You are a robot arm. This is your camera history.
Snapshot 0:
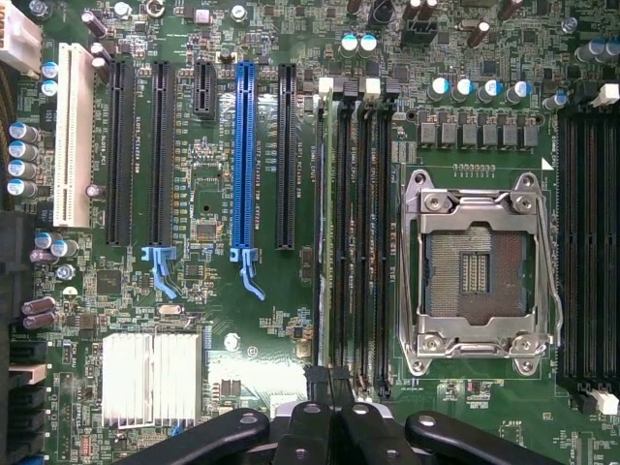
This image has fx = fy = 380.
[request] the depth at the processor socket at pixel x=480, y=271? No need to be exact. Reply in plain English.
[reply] 192 millimetres, roughly.
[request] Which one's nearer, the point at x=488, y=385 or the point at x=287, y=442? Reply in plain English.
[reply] That would be the point at x=287, y=442.
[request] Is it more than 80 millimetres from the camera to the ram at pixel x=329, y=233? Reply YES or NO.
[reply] YES.
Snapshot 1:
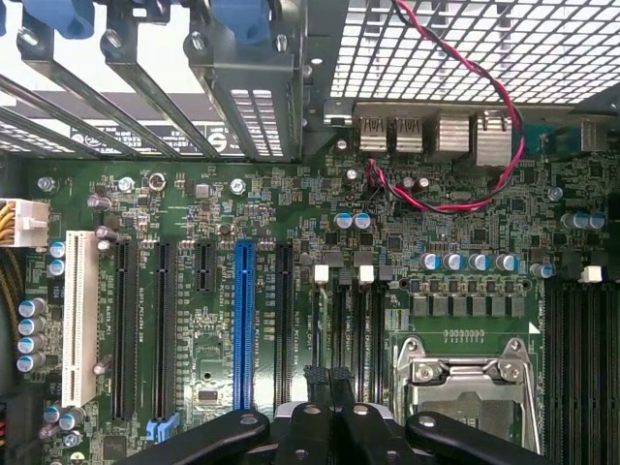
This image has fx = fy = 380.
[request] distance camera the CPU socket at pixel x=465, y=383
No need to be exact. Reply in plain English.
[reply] It's 195 millimetres away.
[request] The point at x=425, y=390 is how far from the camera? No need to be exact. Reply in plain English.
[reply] 195 millimetres.
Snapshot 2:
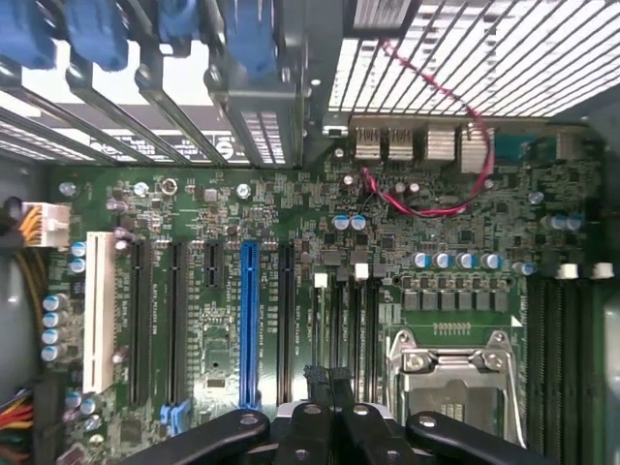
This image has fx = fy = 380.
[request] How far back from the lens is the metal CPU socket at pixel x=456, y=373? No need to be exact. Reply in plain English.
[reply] The depth is 213 millimetres.
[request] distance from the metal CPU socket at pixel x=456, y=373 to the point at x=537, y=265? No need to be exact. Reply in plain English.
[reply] roughly 80 millimetres
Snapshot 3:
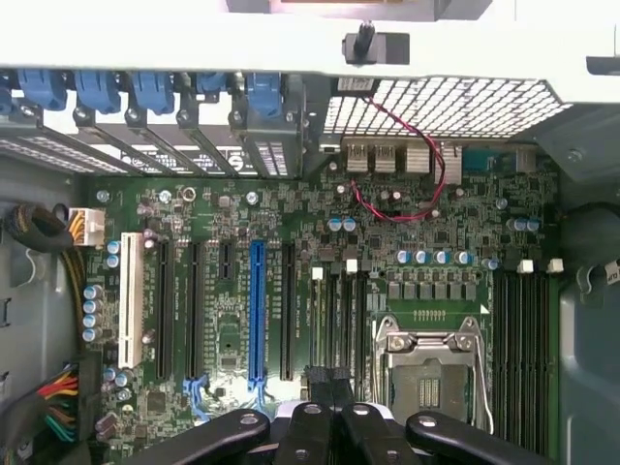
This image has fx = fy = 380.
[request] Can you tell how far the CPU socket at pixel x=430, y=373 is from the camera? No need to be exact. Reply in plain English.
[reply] Somewhere near 256 millimetres.
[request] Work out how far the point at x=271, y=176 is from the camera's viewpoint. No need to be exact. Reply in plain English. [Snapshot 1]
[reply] Approximately 203 millimetres.
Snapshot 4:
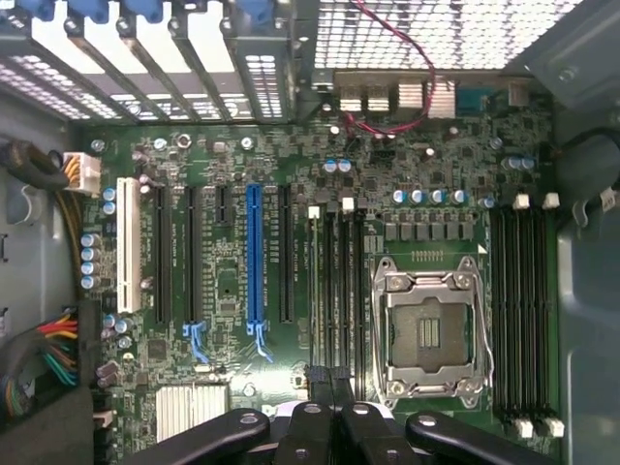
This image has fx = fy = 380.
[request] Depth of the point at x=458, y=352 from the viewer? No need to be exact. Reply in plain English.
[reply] Roughly 257 millimetres.
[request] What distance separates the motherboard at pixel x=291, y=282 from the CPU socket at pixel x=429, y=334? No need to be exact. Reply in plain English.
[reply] It's about 99 millimetres.
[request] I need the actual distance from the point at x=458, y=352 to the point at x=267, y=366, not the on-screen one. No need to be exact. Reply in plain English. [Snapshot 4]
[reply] Roughly 129 millimetres.
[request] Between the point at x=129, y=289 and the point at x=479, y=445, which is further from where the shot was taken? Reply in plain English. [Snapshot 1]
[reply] The point at x=129, y=289 is further.
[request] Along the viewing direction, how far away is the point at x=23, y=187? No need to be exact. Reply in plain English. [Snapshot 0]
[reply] I'd estimate 181 millimetres.
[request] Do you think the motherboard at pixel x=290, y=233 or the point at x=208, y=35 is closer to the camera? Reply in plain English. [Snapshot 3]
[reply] That's the point at x=208, y=35.
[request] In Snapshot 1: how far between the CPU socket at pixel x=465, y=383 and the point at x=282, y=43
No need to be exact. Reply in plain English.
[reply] Estimated: 182 millimetres.
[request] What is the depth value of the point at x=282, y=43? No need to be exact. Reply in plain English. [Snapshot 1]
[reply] Depth: 93 millimetres.
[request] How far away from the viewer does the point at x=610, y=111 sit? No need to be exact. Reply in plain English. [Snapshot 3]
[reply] 163 millimetres from the camera.
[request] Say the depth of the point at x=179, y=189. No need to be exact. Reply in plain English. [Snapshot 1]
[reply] It's about 202 millimetres away.
